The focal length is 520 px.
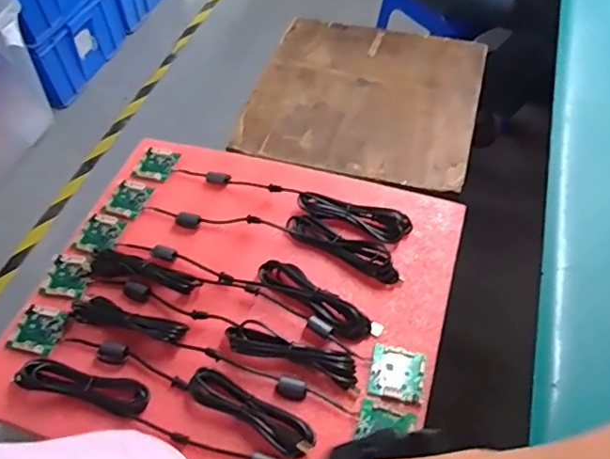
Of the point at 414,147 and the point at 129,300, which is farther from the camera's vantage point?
the point at 414,147

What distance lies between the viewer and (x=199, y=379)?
1.870 ft

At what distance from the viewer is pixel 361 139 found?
2.991ft

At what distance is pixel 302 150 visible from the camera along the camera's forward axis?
2.969 feet

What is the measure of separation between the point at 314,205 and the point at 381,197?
0.10m

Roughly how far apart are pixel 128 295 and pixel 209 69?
147.9cm

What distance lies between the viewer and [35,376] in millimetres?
574

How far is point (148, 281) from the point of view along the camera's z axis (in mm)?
649

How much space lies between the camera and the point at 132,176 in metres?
0.78

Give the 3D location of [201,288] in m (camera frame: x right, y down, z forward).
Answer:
(-0.126, 0.072, 0.641)

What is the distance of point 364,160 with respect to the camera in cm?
88.4

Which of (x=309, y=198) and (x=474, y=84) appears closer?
(x=309, y=198)

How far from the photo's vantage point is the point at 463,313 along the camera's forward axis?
97.7 cm

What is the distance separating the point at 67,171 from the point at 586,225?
1.52 m

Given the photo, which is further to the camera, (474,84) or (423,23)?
(423,23)

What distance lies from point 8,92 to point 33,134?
0.662 feet

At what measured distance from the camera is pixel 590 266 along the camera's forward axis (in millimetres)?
433

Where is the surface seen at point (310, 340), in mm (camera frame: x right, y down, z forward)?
(7, 130, 615)

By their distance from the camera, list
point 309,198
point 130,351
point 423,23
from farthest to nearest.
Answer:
point 423,23, point 309,198, point 130,351

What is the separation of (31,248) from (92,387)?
3.065 ft

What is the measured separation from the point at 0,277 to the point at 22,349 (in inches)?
32.73

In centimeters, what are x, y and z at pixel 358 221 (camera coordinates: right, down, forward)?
(7.1, -1.1, 69.7)

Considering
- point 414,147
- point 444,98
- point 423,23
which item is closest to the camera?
point 414,147
